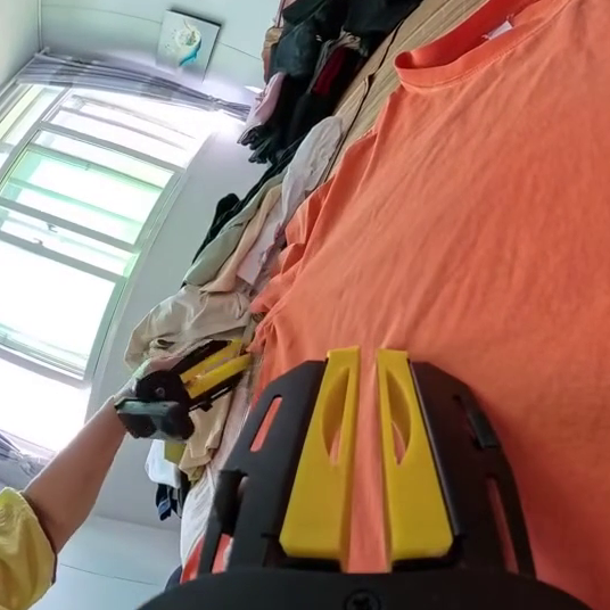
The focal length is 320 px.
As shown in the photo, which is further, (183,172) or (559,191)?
(183,172)

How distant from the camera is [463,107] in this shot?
0.758ft

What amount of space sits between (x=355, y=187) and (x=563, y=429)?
0.371m

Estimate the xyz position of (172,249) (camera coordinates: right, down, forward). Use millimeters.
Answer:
(-1024, -444, 2413)

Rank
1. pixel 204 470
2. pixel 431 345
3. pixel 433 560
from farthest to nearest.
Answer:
pixel 204 470 → pixel 431 345 → pixel 433 560

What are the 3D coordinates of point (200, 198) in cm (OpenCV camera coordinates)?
(-86.2, -87.6, 255.6)

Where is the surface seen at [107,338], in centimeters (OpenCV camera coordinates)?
(-142.6, 17.7, 210.1)

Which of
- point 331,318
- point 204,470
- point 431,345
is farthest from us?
point 204,470

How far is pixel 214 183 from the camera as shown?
259.9 cm

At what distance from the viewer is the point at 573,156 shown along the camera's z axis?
0.113m

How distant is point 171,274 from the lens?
92.92 inches

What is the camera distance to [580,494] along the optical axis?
0.193ft

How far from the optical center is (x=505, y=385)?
0.347 feet

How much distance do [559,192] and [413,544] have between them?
0.157 m

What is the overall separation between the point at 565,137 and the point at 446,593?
7.86 inches

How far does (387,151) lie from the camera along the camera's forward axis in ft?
1.166

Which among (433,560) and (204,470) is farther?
(204,470)

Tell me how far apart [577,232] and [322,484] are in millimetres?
135

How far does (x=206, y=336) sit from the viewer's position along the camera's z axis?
739 millimetres

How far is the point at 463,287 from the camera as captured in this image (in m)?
0.154

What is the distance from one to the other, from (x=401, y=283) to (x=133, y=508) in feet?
8.554

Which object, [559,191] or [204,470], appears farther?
[204,470]

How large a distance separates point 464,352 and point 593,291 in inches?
2.55
